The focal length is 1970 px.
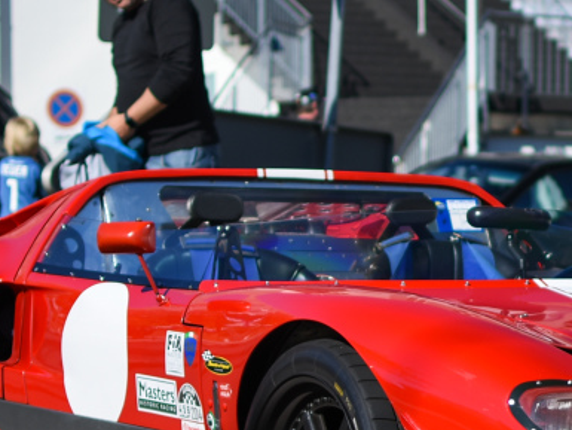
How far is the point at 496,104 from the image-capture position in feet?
76.8

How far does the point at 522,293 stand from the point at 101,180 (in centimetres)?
154

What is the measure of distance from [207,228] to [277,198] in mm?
308

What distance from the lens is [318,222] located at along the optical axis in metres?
5.72

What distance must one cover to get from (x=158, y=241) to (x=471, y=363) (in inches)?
68.3

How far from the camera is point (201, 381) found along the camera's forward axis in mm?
5151

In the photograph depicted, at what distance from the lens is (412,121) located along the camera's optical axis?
2374 centimetres

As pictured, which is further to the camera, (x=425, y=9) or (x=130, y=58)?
(x=425, y=9)

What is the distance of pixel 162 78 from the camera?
7.97 metres

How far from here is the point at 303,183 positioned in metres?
6.05

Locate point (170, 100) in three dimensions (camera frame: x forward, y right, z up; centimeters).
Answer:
(798, -45, 45)

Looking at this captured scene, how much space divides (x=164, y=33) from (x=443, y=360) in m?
3.95

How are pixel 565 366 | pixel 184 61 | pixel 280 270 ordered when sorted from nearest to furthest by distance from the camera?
1. pixel 565 366
2. pixel 280 270
3. pixel 184 61

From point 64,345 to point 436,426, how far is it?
1770mm

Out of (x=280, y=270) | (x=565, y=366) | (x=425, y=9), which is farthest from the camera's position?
(x=425, y=9)

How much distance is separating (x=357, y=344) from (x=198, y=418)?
73 centimetres

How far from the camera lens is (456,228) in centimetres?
563

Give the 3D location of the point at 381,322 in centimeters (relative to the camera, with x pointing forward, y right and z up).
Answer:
(459, 22, -25)

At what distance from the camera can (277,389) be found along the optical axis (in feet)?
15.7

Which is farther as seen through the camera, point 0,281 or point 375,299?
point 0,281

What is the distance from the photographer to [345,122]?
23.3 meters

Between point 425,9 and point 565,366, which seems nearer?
point 565,366

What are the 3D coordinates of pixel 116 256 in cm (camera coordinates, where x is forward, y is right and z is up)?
(592, -49, -12)
